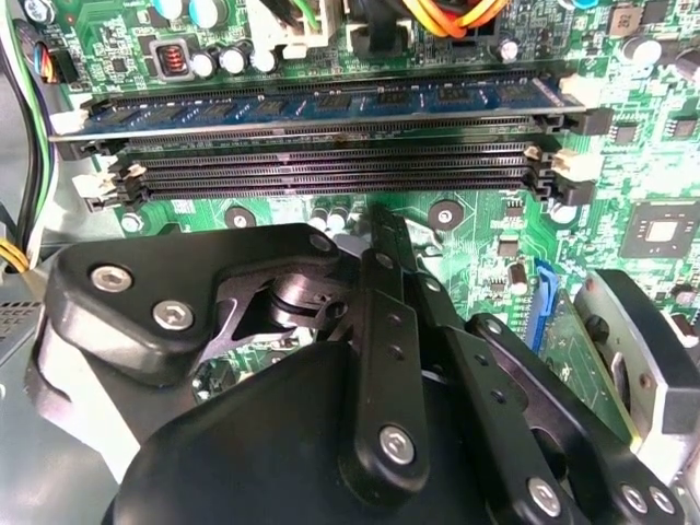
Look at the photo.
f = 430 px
The surface at (409, 275) is how far from the camera, in cm?
Answer: 12.4
How far is the surface at (96, 126) from me, looking through this camera, in cm?
Answer: 11.8
What's the distance from my viewpoint to the surface at (173, 412), in cm?
Answer: 7.0
What is the distance between the surface at (96, 126) and the surface at (578, 119), measured point to point, in cm?
Answer: 13.0
